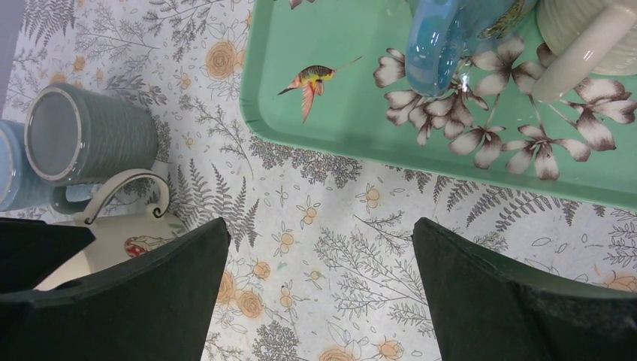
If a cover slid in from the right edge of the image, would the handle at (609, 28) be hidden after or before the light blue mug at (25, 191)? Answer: Before
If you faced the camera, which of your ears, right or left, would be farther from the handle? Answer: Right
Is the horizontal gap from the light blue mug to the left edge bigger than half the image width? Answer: No
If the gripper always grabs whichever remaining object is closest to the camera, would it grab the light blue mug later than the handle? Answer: Yes
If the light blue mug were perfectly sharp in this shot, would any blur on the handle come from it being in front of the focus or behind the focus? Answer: In front of the focus
